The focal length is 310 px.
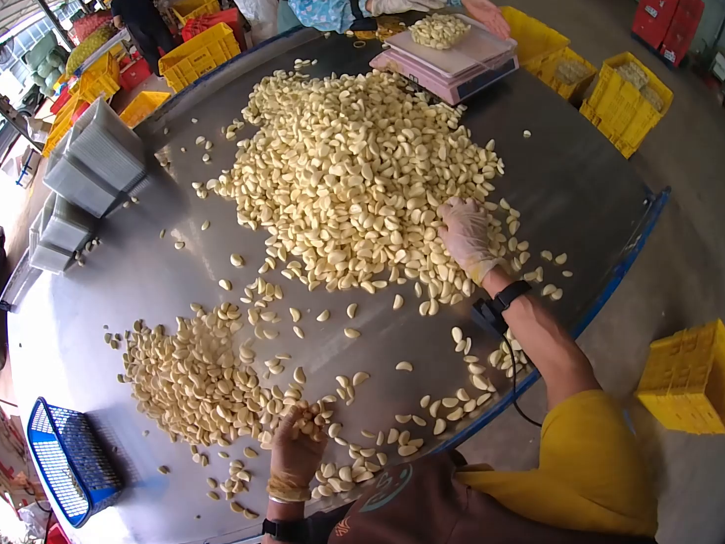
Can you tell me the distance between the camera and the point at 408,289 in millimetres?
561

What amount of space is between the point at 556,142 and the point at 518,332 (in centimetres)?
57.9

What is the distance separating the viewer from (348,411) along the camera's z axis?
500mm

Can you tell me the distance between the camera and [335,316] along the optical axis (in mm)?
559

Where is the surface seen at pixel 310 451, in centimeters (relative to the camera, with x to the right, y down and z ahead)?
(-7.9, 28.1, 41.2)

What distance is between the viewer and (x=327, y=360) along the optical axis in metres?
0.536

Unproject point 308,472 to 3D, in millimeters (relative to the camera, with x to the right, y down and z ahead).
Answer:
(-79, 304, 382)

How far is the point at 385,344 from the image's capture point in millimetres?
530

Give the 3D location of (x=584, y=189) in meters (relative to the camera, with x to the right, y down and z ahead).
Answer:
(0.607, -0.218, 0.642)

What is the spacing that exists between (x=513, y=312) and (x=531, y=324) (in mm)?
37

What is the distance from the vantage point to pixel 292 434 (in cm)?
40.4

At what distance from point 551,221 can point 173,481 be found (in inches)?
41.72

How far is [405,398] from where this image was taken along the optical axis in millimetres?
494

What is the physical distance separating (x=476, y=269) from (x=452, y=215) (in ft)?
0.349

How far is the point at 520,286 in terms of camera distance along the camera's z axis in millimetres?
420

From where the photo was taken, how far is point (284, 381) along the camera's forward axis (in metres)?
0.521

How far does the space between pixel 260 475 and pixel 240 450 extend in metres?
0.064
